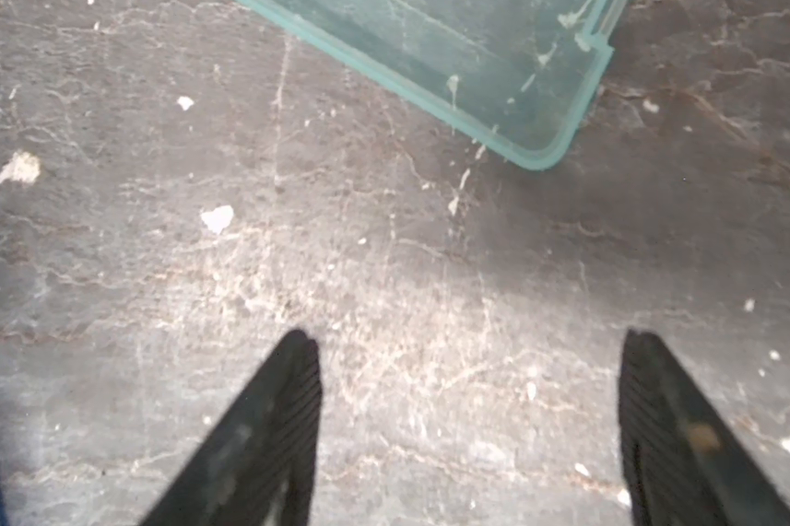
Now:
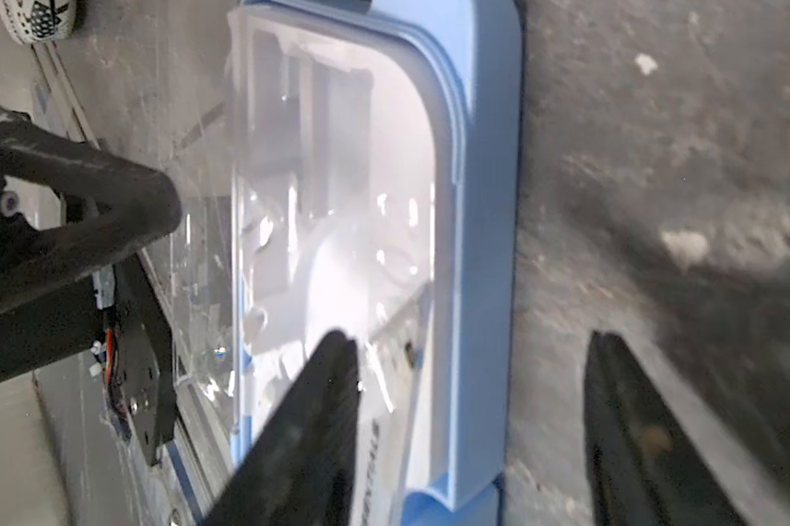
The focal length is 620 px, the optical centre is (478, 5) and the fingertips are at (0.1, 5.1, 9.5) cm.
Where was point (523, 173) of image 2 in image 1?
[85, 207]
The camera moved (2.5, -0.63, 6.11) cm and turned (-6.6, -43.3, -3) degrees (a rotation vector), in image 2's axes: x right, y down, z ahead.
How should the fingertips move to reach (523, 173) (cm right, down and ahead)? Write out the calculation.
Same point in image 1: (85, 207)
Lens distortion: small
Corrected for the turn = (85, 207) rotated by (6.6, 43.3, 3) degrees = (594, 99)
Disparity in y = 99 - 173 = -74 px
Pixels from centre = 99 - 5 = 94 px
Depth = (focal length * move down - pixels from centre * move ahead) / disparity = (620 * (-0.63) - 94 * 6.11) / (-74) = (-390.6 - 574.34) / (-74) = -964.94 / (-74) = 13.0 cm
Right of the camera ≈ 0.9 cm
Down from the camera ≈ 3.3 cm
Offset = (right, down, depth) - fingertips = (0.9, 3.3, 13.0) - (0.1, 5.1, 9.5) = (0.8, -1.8, 3.5) cm
Between the fingers? no
